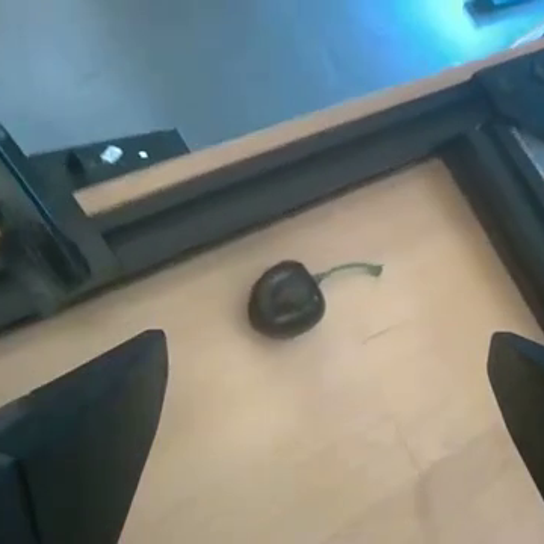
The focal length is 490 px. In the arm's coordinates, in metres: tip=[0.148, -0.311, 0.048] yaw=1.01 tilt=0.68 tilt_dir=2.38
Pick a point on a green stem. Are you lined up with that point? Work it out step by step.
Green stem: pixel (374, 269)
Going straight down, the gripper lands at: (299, 378)
Offset right in the picture ≈ 0.030 m
Offset up in the picture ≈ 0.042 m
Picture right, in the arm's axes = (cos(yaw), sin(yaw)) = (cos(1.01), sin(1.01)) = (0.532, 0.847)
Picture up, in the arm's axes = (-sin(yaw), cos(yaw)) = (-0.847, 0.532)
Move = offset right * picture right + offset up * picture up = 0.030 * (0.532, 0.847) + 0.042 * (-0.847, 0.532) = (-0.020, 0.048) m
New position = tip + move = (0.148, -0.311) + (-0.020, 0.048) = (0.128, -0.263) m
Distance to move = sqrt((-0.020)^2 + 0.048^2) = 0.052 m
Lined up (within 0.02 m)? 0.052 >= 0.02, so no
